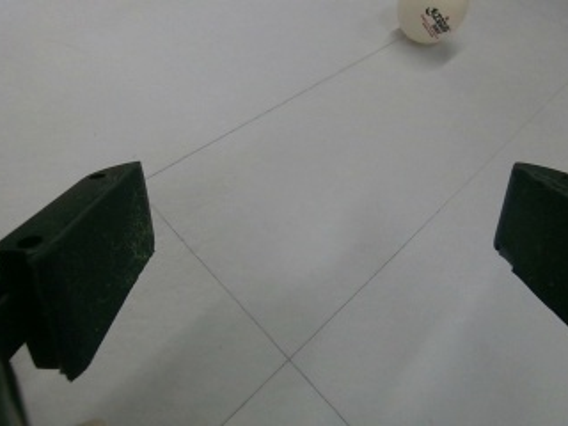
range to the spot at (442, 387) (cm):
12.2
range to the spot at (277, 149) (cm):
17.5
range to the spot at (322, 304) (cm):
13.5
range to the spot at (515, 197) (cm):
8.6
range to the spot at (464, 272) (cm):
14.7
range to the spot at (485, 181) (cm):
17.5
